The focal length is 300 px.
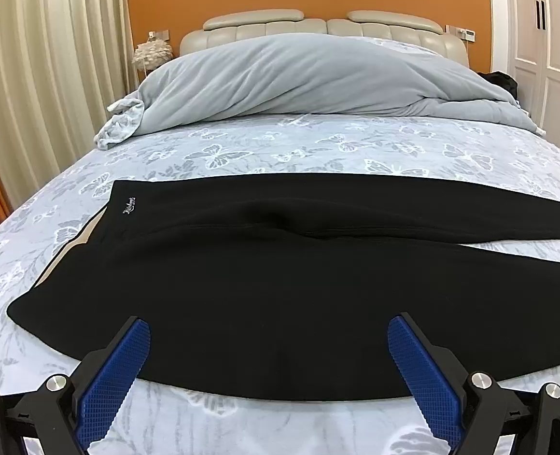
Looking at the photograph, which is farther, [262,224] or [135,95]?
[135,95]

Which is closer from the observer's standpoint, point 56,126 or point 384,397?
point 384,397

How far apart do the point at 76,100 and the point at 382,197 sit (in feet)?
5.79

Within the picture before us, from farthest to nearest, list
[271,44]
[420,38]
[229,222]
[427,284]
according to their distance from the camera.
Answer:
[420,38] > [271,44] > [229,222] > [427,284]

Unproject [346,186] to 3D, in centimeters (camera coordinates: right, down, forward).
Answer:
(9.9, -6.1, 43.6)

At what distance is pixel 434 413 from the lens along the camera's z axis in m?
0.07

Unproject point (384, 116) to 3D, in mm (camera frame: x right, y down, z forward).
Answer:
(342, -363, 890)

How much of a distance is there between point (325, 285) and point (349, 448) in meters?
0.16

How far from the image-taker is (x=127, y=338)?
0.296 ft

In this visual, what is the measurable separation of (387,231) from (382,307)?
4.20 inches

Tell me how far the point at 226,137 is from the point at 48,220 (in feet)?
1.59

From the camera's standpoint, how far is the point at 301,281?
11.46 inches

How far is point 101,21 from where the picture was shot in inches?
53.85

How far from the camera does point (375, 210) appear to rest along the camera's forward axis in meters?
0.35

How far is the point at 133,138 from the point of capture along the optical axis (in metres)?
0.86

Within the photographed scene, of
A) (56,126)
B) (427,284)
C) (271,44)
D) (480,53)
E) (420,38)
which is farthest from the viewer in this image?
(480,53)

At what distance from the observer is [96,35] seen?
137.5 cm

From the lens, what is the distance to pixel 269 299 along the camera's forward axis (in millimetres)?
274

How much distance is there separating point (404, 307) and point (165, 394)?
0.733 feet

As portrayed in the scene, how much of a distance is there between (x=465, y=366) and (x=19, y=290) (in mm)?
533

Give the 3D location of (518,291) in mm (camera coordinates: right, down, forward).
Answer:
(267, 68, 251)

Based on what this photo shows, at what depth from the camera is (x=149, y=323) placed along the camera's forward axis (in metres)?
0.25

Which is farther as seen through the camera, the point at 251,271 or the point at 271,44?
the point at 271,44
